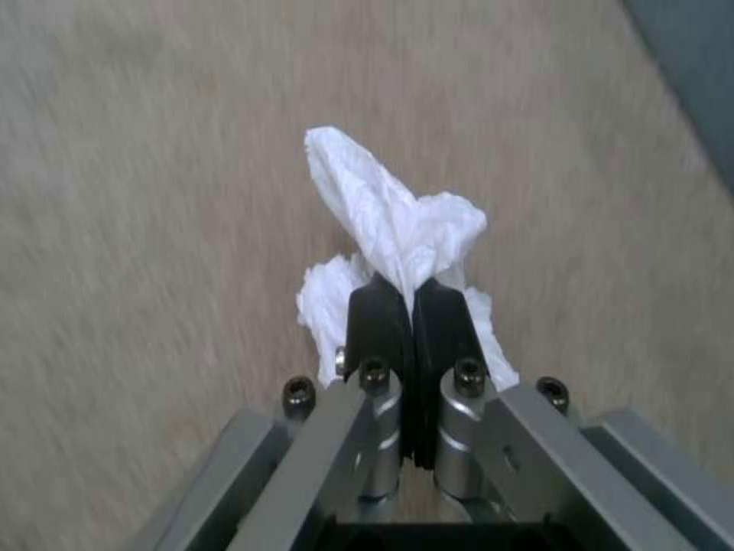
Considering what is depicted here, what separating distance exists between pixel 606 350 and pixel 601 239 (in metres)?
0.061

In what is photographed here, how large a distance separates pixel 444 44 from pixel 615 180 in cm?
13.9

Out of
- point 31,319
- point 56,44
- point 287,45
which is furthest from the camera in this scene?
point 287,45

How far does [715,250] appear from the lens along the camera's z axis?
249 mm

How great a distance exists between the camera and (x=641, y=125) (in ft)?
0.971

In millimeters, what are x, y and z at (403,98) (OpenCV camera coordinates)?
(23, -80, 226)

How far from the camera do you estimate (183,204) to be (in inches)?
6.11

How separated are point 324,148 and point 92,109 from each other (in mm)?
107

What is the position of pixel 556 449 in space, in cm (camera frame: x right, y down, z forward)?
(3.6, 2.5, 6.9)

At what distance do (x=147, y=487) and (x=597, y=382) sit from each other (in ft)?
0.625

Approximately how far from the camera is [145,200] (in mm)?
151

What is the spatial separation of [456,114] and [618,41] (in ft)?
0.752

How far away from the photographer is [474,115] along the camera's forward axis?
9.42 inches

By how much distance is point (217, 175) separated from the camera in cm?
16.6

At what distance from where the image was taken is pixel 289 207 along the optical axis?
0.169m

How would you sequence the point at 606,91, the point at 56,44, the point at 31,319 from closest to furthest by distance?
the point at 31,319
the point at 56,44
the point at 606,91

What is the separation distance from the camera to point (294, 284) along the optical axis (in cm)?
15.5

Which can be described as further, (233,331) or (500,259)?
(500,259)

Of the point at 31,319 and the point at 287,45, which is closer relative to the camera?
the point at 31,319

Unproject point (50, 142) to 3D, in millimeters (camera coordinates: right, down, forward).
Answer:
(-128, -40, 150)

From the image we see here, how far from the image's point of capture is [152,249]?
0.144m

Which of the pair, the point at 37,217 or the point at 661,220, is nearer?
the point at 37,217

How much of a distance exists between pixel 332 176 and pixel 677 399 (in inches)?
7.54
